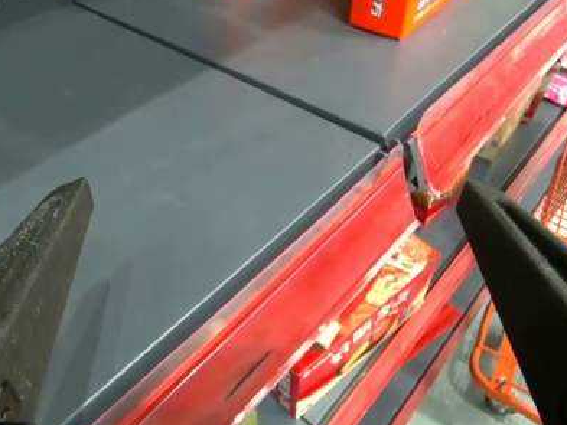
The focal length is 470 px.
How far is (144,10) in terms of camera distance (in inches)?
14.30

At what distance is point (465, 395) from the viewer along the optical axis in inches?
43.17

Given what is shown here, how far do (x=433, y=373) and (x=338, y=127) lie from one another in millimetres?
919

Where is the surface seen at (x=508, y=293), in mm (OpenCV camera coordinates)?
(48, 17, 106)

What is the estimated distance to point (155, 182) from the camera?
22.7 cm

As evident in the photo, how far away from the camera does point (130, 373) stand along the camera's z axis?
0.16 metres

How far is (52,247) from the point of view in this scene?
9.5cm

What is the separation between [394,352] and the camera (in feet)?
2.25

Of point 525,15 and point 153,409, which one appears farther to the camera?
point 525,15

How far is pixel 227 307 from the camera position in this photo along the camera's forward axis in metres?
0.18

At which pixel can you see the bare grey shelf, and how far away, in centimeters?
(137, 128), 25.7 centimeters

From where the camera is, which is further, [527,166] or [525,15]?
[527,166]

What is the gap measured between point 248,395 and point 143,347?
5.5cm

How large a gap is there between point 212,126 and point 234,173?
4.1 centimetres

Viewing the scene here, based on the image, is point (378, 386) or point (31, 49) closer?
point (31, 49)

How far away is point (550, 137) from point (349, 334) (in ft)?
2.20

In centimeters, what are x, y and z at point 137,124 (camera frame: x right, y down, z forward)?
(-8.2, -4.9, 25.9)

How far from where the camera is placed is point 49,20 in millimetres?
352
